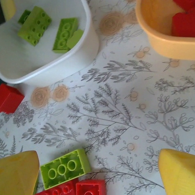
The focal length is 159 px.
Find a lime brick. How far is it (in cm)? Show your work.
Position in the image: (65, 167)
Endpoints: (42, 177), (87, 159)
Size in pixels = √((87 − 42)² + (177 − 159)²) = 48 px
Real size ≈ 6.7 cm
Distance from the camera = focal length × real size ÷ size in pixels = 159 × 6.7 ÷ 48 = 22.2 cm
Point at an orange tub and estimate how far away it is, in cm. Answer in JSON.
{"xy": [176, 42], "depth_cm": 15.0}
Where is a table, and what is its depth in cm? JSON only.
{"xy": [128, 105], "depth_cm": 21.8}
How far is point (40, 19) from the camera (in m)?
0.286
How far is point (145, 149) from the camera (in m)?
0.197
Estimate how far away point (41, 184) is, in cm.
23.7
